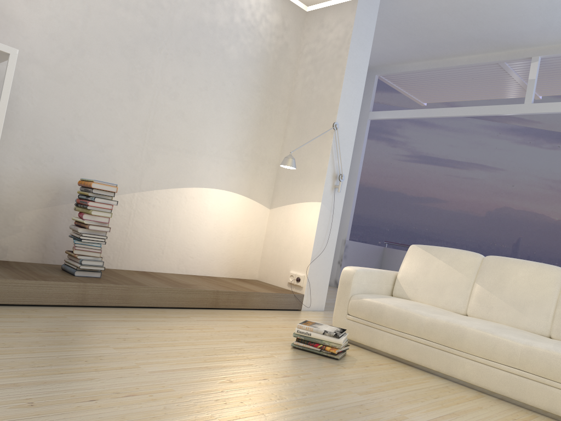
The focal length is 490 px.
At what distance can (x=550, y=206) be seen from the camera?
1074 centimetres

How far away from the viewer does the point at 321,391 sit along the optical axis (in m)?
2.42

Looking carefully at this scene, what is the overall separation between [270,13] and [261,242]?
2.39 meters

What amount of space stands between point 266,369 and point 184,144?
250 centimetres

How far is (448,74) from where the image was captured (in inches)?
287

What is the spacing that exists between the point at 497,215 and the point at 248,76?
7971 millimetres

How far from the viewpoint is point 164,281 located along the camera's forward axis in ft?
13.0

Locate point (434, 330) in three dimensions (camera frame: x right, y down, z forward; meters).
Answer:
(1.01, 0.79, 3.20)

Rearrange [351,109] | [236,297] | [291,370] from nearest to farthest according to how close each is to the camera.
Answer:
1. [291,370]
2. [236,297]
3. [351,109]

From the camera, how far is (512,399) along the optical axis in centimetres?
284

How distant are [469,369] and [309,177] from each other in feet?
8.31

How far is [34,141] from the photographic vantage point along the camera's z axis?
3.59 m

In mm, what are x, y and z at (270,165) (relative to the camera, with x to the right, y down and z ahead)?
(-104, -489, 5261)

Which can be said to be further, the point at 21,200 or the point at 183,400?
the point at 21,200

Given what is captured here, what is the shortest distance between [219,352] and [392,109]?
9409 mm

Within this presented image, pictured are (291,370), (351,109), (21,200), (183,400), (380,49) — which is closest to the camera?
(183,400)

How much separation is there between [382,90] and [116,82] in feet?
28.6

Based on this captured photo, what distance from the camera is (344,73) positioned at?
4873mm

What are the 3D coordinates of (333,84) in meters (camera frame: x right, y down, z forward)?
(0.54, -1.28, 4.95)

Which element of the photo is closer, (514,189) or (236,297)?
(236,297)

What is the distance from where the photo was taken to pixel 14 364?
2017 millimetres

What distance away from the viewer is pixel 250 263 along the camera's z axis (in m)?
5.20

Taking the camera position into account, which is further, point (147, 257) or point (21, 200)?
point (147, 257)
